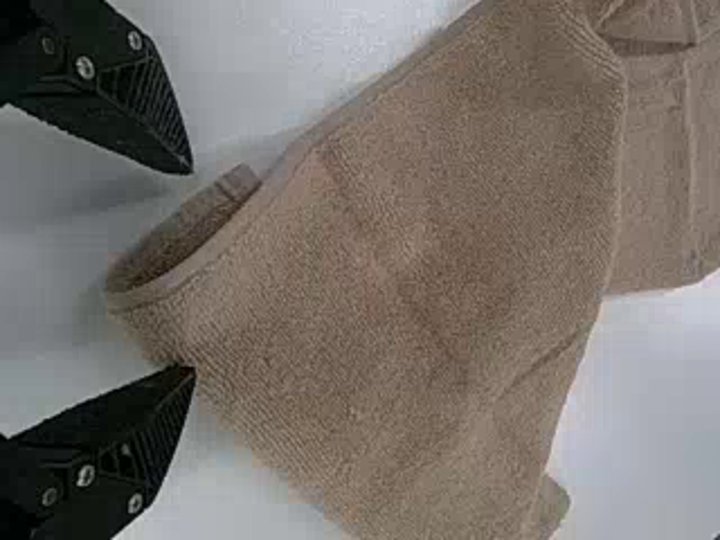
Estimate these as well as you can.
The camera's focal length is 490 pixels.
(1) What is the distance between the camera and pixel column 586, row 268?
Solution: Its depth is about 25.8 cm.
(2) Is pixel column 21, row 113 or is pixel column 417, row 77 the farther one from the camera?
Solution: Pixel column 417, row 77 is farther.
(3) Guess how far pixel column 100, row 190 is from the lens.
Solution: Around 18.3 cm.
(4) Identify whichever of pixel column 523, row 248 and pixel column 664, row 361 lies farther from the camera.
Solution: Looks like pixel column 664, row 361.
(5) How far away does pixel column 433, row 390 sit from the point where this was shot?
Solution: Depth: 25.2 cm.
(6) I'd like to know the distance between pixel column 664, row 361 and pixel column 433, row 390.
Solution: They're about 24.9 cm apart.
